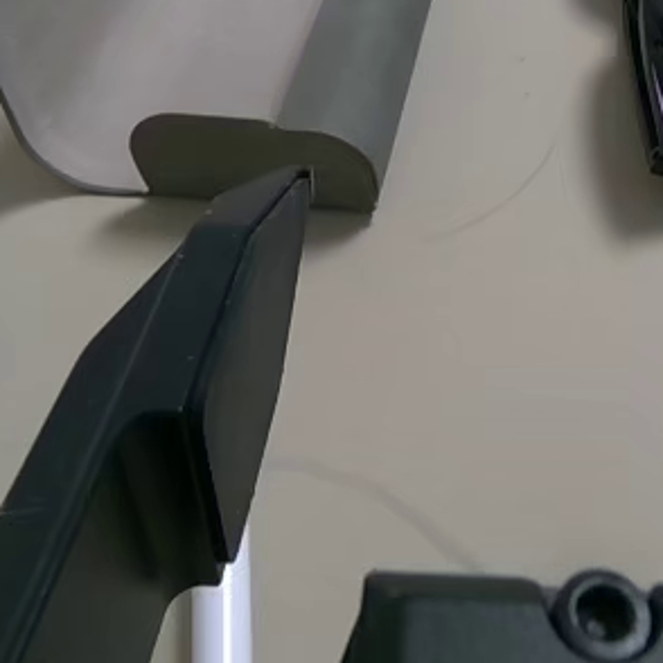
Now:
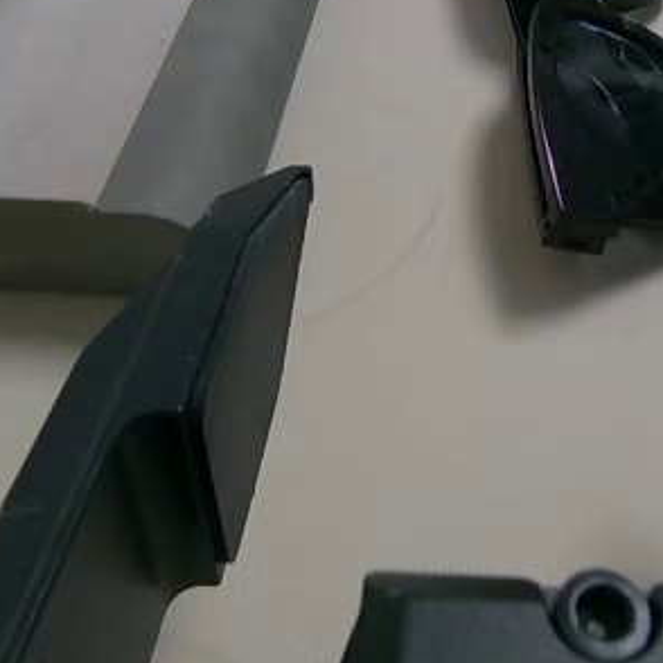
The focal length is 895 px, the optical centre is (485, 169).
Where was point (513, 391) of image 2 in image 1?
[624, 295]
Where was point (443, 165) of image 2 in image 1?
[558, 106]
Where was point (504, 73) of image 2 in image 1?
[612, 26]
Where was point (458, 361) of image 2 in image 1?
[577, 269]
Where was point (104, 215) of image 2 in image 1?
[284, 132]
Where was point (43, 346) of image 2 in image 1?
hidden
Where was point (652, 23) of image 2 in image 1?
out of view
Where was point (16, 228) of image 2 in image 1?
[207, 143]
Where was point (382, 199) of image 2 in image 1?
[505, 134]
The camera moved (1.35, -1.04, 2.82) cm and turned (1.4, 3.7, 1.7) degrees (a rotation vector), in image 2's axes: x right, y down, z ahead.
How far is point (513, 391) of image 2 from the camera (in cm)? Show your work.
Same point in image 1: (624, 295)
Lens distortion: small
With the camera's turn undone = (624, 295) rotated by (-1.4, -3.7, -1.7) degrees = (570, 313)
Parallax in y = 313 - 391 = -78 px
Pixels from centre = 313 - 169 = 144 px
Depth = (focal length * move down - pixels from centre * move ahead) / parallax = (895 * (-1.04) - 144 * 2.82) / (-78) = (-930.8 - 406.08) / (-78) = -1336.88 / (-78) = 17.1 cm
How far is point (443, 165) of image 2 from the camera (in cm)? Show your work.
Same point in image 1: (558, 106)
Lens distortion: small
With the camera's turn undone = (558, 106) rotated by (-1.4, -3.7, -1.7) degrees = (498, 127)
Parallax in x = 498 - 443 = 55 px
Pixels from centre = 498 - 485 = 13 px
Depth = (focal length * move right - pixels from centre * move ahead) / parallax = (895 * 1.35 - 13 * 2.82) / 55 = (1208.25 - 36.66) / 55 = 1171.59 / 55 = 21.3 cm
